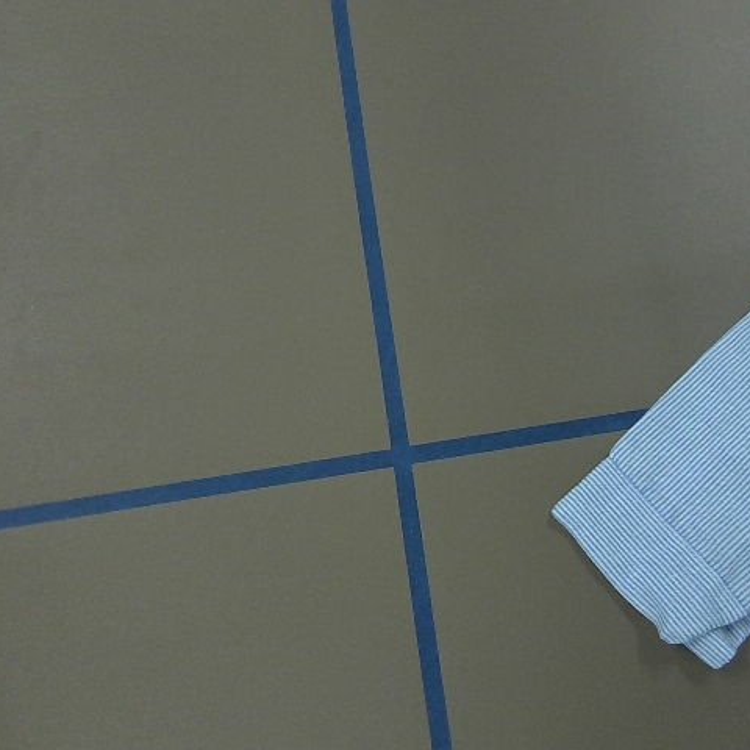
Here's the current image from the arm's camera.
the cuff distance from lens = 38.5 cm
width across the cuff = 4.3 cm
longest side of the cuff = 11.5 cm
